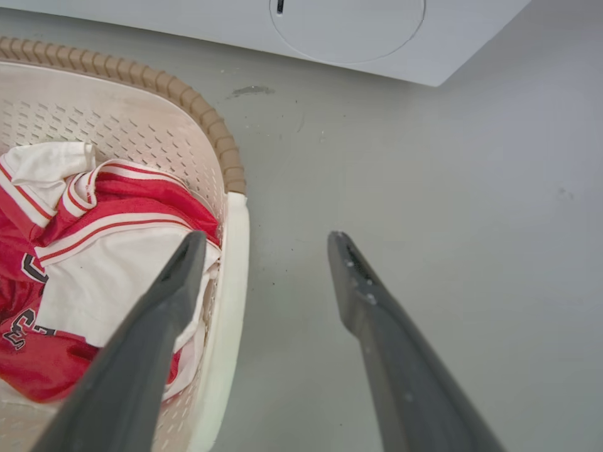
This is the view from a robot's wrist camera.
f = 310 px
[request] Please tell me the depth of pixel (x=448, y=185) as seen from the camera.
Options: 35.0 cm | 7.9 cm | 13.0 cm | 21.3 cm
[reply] 35.0 cm
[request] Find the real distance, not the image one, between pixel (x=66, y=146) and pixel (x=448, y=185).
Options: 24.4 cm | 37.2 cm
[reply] 37.2 cm
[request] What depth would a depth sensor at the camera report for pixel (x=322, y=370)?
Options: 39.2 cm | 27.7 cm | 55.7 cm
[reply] 27.7 cm
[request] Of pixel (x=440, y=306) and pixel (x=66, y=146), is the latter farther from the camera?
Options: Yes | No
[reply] No
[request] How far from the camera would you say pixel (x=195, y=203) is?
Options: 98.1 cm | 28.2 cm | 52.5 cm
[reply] 28.2 cm
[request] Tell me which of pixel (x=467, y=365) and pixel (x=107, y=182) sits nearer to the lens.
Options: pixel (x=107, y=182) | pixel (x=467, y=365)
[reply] pixel (x=107, y=182)
